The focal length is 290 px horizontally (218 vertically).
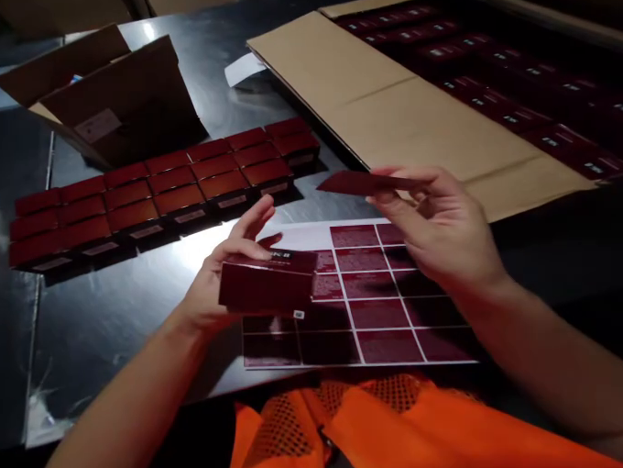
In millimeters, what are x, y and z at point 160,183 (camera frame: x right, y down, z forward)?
(-203, -88, 355)

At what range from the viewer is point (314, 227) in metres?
0.41

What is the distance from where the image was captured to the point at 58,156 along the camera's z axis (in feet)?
1.42

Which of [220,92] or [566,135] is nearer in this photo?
[566,135]

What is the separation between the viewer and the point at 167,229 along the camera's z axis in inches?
14.66

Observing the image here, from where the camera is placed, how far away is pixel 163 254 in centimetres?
37.5

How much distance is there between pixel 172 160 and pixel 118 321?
28.7 centimetres

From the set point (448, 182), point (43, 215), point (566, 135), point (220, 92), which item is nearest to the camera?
point (448, 182)

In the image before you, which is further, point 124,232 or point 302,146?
point 302,146

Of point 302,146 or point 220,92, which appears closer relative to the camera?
point 302,146

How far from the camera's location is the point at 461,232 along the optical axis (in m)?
0.23

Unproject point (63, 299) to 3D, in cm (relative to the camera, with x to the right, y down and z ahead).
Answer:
(-31.9, 11.6, 34.0)

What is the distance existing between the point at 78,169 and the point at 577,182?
2.252 feet

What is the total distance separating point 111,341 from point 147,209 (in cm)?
20.8

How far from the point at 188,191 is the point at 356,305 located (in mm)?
274

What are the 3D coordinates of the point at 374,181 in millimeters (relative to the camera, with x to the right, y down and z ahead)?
(45, -52, 221)

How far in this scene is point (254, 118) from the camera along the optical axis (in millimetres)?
520

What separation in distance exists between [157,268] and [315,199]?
256 mm

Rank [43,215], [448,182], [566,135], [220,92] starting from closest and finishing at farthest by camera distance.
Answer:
[448,182] → [43,215] → [566,135] → [220,92]

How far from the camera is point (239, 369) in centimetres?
32.7

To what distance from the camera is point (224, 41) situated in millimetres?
619

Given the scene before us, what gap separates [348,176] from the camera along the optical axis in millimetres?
219

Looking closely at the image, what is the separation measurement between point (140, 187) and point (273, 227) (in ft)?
0.65
